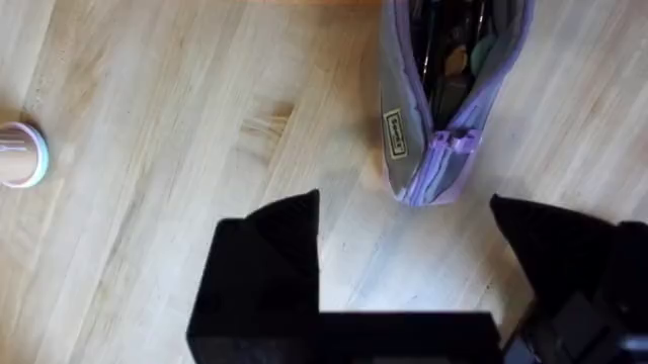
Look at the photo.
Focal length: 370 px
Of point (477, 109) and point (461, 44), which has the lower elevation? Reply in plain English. Point (461, 44) is lower.
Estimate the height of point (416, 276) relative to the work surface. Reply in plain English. It's 0.0 centimeters up.
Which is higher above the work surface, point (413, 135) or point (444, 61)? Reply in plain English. It's point (413, 135).
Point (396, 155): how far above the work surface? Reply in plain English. Its height is 4.8 centimeters.
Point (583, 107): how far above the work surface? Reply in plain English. Its height is 0.0 centimeters.
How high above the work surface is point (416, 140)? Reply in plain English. It's 7.2 centimeters up.
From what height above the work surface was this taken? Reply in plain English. The camera is at 37.1 centimeters.
